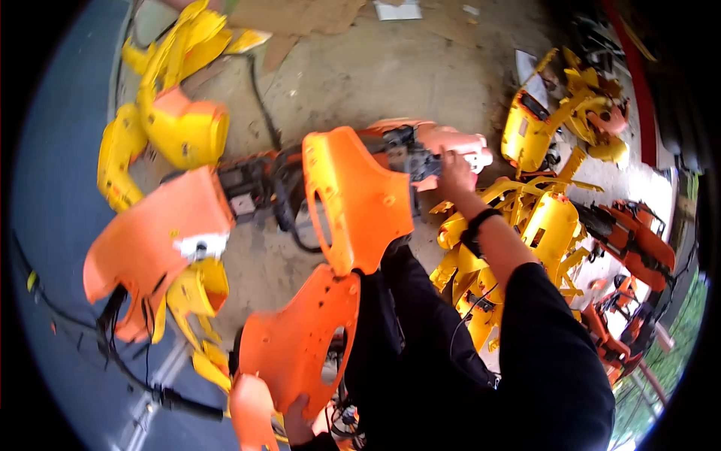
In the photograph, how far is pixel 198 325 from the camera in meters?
1.312

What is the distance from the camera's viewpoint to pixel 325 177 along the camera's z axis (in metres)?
0.410

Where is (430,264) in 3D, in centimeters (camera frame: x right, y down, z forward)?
(35.3, 20.1, 114.8)

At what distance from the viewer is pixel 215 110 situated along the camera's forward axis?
706 mm

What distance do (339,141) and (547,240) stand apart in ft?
3.530

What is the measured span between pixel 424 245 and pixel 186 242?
1.026 metres

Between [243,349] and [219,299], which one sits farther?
[219,299]

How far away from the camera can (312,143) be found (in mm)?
344

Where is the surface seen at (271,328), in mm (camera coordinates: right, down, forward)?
(-150, 169, 335)

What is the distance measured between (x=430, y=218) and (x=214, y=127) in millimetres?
1080

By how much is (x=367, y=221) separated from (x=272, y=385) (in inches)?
14.20

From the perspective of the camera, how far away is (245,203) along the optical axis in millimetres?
812

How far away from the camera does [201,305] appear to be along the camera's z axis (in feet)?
3.084

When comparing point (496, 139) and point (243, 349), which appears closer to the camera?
point (243, 349)

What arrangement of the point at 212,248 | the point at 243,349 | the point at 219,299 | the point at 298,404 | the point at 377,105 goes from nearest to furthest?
the point at 243,349
the point at 298,404
the point at 212,248
the point at 377,105
the point at 219,299

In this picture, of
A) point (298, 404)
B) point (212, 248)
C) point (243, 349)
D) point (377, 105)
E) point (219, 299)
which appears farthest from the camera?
point (219, 299)

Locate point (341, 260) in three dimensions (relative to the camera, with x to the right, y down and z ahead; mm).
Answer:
(-43, 72, 477)

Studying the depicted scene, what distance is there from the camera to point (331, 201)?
44.3 centimetres

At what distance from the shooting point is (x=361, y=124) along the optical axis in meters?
0.976

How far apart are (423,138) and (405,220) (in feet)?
0.913

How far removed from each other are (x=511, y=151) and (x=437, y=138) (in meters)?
0.662

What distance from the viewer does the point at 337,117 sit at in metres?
0.949
